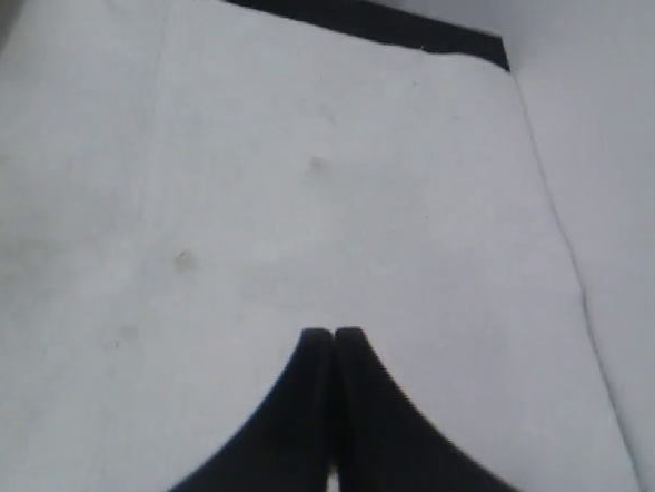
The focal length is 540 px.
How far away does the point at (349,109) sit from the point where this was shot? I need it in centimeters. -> Somewhere near 55.5 centimeters.
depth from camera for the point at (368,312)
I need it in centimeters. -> The camera is 44.8 centimeters from the point at (368,312).
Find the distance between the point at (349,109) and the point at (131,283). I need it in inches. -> Close to 11.2 inches.
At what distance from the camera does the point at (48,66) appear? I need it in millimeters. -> It's about 452 millimeters away.
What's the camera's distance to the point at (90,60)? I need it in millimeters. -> Roughly 470 millimeters.
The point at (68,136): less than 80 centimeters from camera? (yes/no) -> Yes
